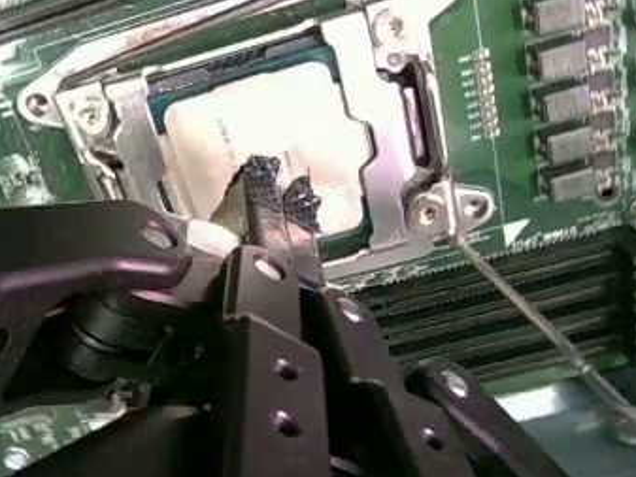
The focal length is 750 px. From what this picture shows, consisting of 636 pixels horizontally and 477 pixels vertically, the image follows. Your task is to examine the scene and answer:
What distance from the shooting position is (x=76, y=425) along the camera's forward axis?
21.6 cm

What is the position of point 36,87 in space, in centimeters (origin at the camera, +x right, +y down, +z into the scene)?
(-6.4, -3.5, 16.6)

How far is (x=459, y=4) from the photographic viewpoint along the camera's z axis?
0.171 m

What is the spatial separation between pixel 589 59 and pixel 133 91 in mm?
103

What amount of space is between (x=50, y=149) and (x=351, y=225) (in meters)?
0.075

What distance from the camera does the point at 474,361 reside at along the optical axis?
0.215 metres

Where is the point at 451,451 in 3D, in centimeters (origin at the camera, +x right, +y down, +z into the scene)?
(1.6, 2.7, 9.6)

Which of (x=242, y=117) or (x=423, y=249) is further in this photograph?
(x=423, y=249)

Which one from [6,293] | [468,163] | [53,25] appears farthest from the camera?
[468,163]

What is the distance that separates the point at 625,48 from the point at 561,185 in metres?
0.033

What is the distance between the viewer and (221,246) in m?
0.134

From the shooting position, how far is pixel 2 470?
22.1cm

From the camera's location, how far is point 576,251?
0.659 ft

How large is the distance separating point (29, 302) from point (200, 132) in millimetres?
86

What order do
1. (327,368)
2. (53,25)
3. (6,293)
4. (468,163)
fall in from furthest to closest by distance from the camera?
(468,163), (53,25), (327,368), (6,293)

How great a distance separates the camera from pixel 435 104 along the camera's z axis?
0.178 meters

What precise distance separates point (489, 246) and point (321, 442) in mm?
127

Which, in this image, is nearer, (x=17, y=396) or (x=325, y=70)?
(x=17, y=396)

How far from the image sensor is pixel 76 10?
0.158 meters

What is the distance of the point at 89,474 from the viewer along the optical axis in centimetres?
7.0

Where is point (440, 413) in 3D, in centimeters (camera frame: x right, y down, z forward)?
(1.6, 2.4, 10.5)

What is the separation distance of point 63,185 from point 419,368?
0.103 metres

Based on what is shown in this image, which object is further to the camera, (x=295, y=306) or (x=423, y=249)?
(x=423, y=249)
